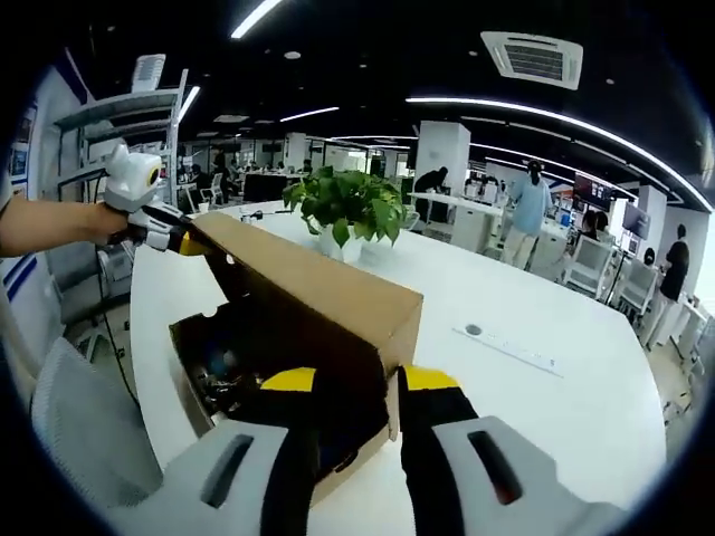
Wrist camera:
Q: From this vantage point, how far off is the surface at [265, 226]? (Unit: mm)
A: roughly 1075 millimeters
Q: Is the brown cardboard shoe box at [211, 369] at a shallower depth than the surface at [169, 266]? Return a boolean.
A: true
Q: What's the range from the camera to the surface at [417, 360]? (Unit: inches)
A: roughly 15.0 inches
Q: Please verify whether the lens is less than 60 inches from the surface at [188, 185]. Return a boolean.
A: false
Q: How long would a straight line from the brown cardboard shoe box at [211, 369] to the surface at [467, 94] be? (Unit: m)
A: roughly 4.440 meters
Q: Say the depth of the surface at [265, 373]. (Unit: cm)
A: roughly 26.4 centimeters
